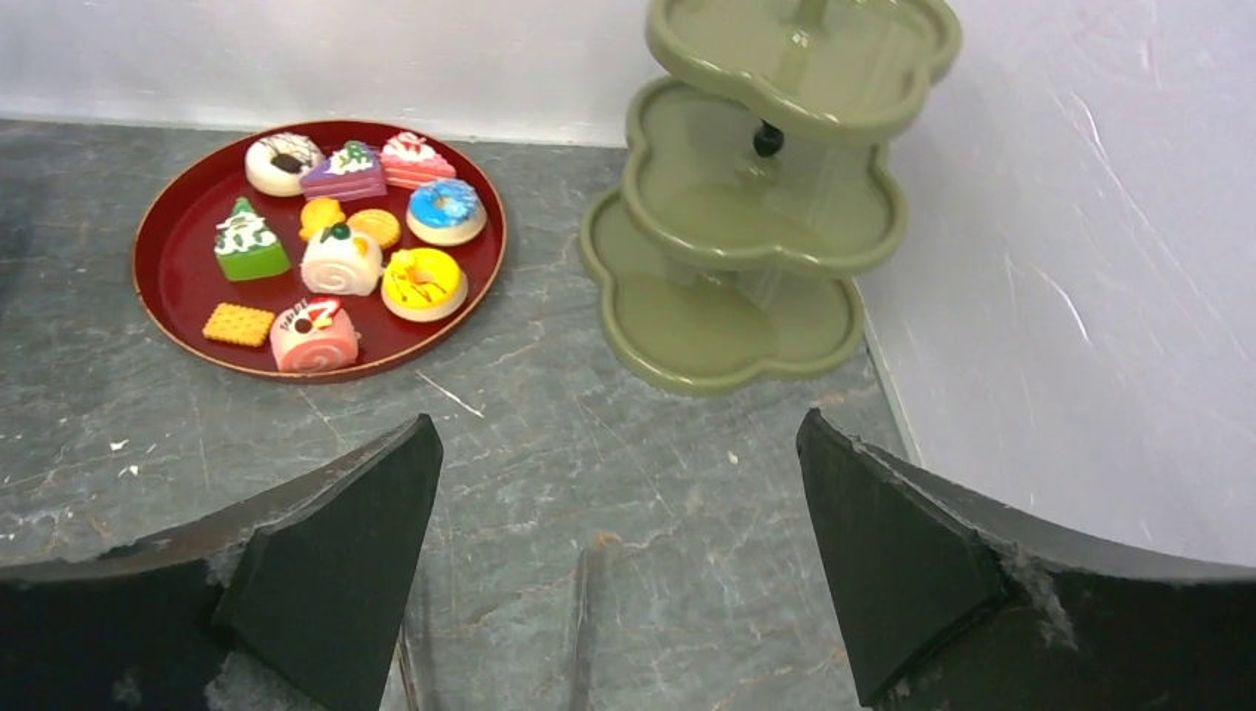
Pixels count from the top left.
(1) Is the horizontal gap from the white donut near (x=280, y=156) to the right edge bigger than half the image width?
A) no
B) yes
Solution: B
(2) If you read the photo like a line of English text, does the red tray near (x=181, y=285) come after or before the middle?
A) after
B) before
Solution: B
